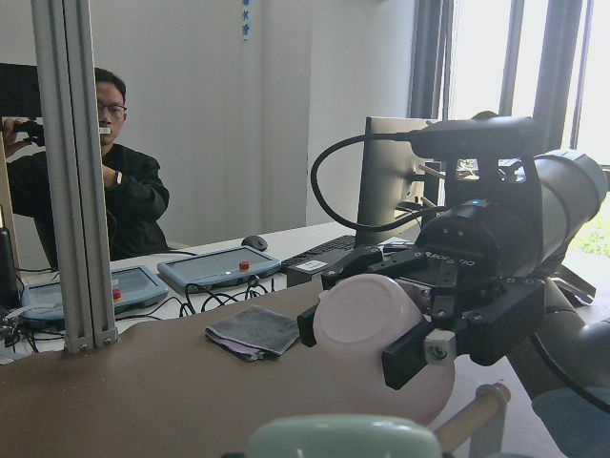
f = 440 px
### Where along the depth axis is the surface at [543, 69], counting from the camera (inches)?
110.5 inches

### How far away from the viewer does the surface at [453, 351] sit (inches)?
9.2 inches

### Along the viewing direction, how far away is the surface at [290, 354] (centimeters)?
64.9 centimeters

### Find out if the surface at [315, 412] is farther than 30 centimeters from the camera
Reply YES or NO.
YES

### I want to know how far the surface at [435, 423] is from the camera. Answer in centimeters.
50.2 centimeters

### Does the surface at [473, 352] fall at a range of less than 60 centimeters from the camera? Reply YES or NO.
YES

